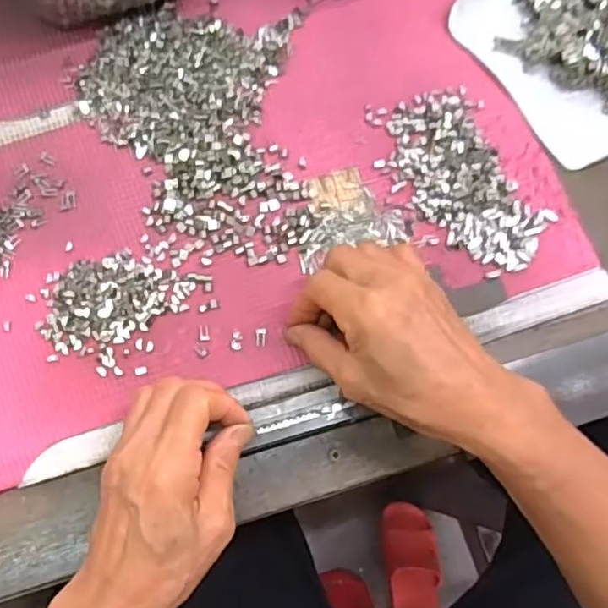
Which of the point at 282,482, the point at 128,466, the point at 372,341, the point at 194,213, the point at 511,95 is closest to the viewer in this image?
the point at 128,466

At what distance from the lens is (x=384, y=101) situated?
450mm

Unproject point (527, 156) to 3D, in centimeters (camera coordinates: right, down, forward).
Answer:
(14.2, -9.3, 45.0)

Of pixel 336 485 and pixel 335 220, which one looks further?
pixel 335 220

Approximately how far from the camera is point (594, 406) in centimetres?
40.8

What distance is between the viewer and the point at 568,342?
0.42m

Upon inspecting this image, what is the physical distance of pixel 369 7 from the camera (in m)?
0.47

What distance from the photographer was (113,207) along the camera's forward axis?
15.52 inches

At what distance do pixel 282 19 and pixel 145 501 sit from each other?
349 mm

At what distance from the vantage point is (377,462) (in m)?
0.38

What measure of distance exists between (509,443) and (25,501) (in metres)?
0.27

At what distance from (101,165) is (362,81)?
0.613ft

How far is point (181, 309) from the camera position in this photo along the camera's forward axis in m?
0.38

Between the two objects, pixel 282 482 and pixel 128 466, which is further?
pixel 282 482

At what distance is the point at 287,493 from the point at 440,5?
0.36 meters

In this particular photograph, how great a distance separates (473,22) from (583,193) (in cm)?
14.0

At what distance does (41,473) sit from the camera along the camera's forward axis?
328mm

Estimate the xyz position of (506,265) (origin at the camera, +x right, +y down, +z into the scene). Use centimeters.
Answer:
(12.3, -2.0, 41.6)

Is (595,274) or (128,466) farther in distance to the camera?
(595,274)

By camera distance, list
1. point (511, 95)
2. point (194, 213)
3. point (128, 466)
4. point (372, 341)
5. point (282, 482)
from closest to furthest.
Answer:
point (128, 466)
point (372, 341)
point (282, 482)
point (194, 213)
point (511, 95)

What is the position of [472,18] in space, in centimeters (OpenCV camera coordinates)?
(10.9, -19.1, 47.6)

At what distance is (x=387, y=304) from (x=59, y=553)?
0.23 meters

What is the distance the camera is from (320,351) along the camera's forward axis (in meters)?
0.35
